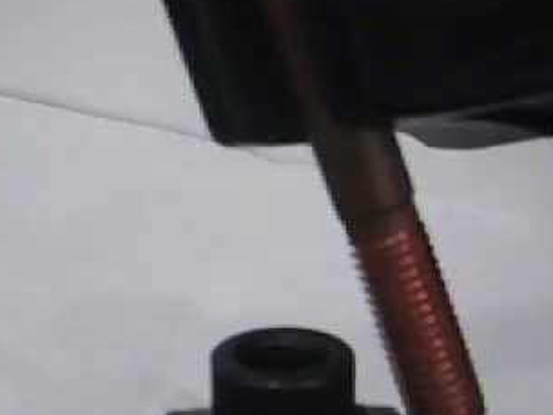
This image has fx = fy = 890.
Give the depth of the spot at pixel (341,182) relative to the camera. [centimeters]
I'd say 14.9 centimeters.
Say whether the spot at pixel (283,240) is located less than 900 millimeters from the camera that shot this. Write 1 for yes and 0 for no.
1
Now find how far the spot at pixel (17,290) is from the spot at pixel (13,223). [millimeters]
Straight line: 79 millimeters.
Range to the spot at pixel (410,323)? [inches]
5.9 inches or so.
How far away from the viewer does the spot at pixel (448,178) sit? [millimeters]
778 millimeters from the camera.
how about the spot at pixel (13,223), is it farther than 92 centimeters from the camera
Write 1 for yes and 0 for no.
0
